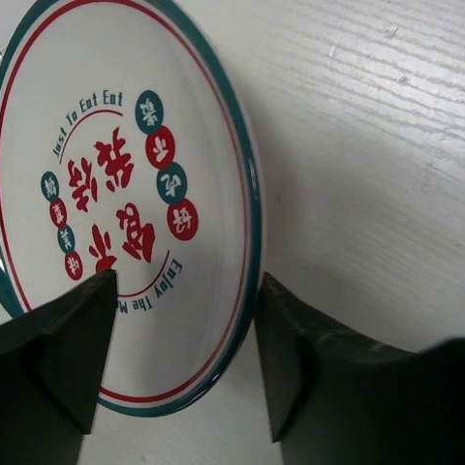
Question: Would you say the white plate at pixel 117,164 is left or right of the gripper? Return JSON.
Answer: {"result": "left"}

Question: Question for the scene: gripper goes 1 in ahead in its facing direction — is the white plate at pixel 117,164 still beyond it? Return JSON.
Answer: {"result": true}

